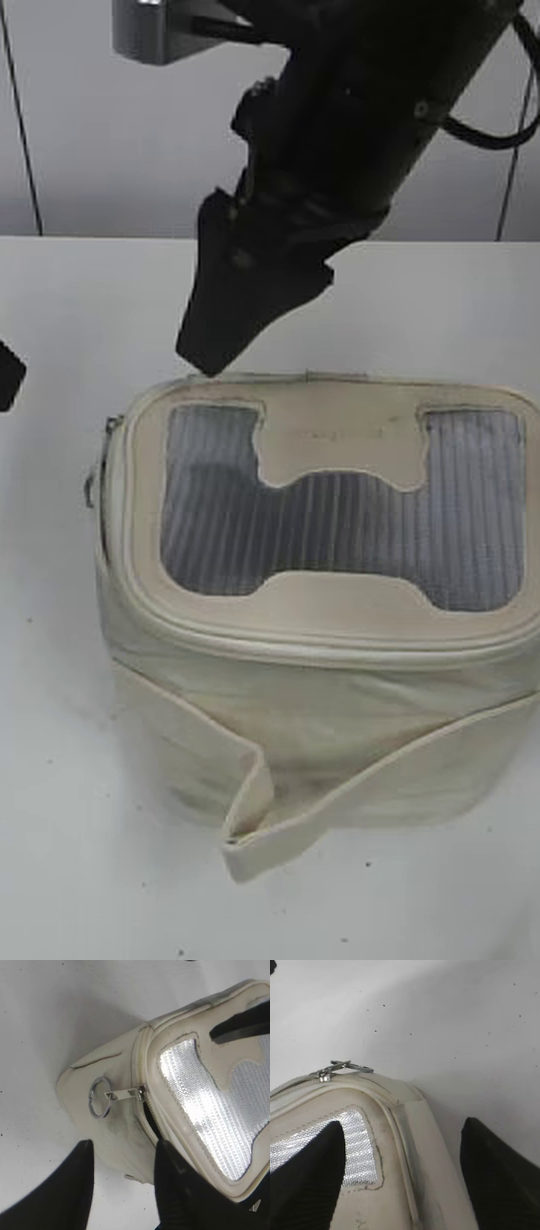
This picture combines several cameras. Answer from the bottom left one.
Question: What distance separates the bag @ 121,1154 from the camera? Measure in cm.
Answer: The depth is 22.0 centimetres.

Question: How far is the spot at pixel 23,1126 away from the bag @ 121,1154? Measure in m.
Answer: Estimated: 0.101 metres.

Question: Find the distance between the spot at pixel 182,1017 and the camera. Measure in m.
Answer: Depth: 0.182 metres.

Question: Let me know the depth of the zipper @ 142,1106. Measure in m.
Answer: Around 0.167 metres.

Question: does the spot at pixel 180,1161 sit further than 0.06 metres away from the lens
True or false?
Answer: true

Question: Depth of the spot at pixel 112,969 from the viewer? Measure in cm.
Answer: Somewhere near 32.5 centimetres.

